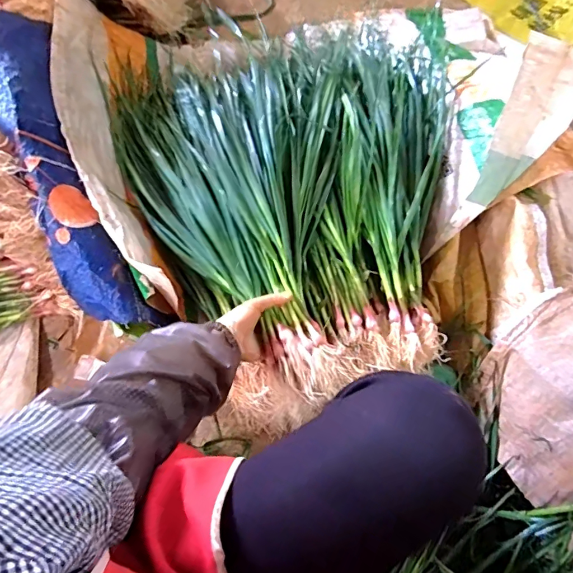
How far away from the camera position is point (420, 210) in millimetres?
689

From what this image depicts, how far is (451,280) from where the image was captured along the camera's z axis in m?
0.692

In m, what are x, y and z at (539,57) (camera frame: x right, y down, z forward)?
(0.344, -0.311, 0.582)

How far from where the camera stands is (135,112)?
0.784 metres

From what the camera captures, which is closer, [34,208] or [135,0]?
[34,208]

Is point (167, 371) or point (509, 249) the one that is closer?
point (167, 371)

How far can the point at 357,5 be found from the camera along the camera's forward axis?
97.4cm

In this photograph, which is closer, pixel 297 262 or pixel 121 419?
pixel 121 419

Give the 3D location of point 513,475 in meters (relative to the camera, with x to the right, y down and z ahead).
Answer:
(0.323, 0.269, 0.600)

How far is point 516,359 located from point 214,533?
1.603ft

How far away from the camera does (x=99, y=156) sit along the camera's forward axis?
70.4cm

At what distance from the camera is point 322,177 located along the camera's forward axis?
680mm

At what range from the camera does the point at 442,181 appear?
0.733 m

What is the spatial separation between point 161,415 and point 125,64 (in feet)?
2.264

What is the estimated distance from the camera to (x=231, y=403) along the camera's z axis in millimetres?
704

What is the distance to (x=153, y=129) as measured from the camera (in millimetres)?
761

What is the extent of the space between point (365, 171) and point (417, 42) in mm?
333

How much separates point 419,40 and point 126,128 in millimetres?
560

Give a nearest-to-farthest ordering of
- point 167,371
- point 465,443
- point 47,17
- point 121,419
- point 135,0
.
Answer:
1. point 465,443
2. point 121,419
3. point 167,371
4. point 47,17
5. point 135,0

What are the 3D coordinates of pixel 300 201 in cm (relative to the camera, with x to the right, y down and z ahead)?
(2.2, -12.9, 66.5)

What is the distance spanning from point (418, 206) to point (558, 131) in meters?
0.221

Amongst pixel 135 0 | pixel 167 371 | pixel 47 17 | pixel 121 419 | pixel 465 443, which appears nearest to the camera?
pixel 465 443

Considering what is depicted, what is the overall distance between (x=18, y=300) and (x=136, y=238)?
272mm
